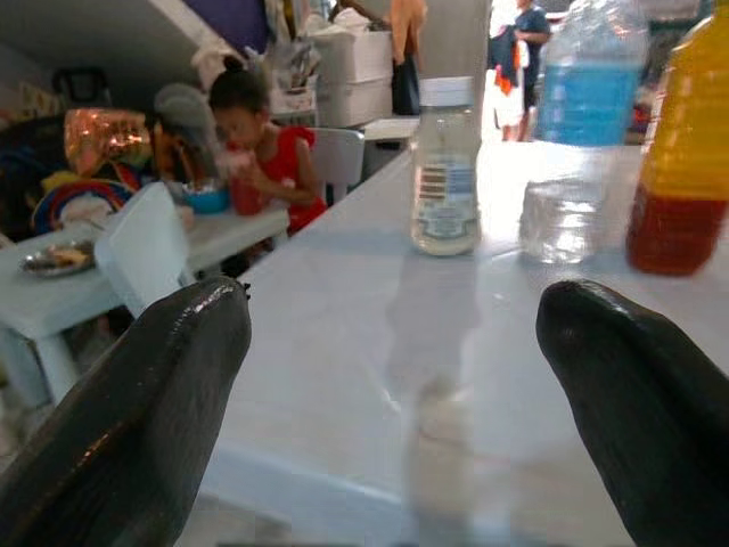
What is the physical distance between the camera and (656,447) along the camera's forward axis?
0.066 meters

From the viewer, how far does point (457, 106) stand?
13.55 inches

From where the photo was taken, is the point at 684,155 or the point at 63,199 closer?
the point at 684,155

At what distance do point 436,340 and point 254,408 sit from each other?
11.3 cm

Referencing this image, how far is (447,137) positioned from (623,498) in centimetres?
30.9

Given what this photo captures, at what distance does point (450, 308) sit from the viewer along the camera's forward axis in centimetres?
31.5

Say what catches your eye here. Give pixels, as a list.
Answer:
- small clear bottle (445, 171)

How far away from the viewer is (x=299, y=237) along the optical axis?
0.446 metres

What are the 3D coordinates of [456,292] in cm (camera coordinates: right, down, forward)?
(6.4, 1.5, 33.5)

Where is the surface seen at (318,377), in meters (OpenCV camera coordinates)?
(-0.027, 0.058, 0.255)

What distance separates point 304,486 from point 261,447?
0.090 ft

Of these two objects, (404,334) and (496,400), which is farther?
(404,334)

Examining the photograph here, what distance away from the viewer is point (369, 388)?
24.5 centimetres

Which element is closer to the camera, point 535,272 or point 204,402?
point 204,402

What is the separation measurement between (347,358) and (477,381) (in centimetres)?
7.4

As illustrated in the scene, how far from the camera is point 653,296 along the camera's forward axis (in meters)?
0.320

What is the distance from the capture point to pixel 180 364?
0.217 feet

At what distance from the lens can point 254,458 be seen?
21.2 cm
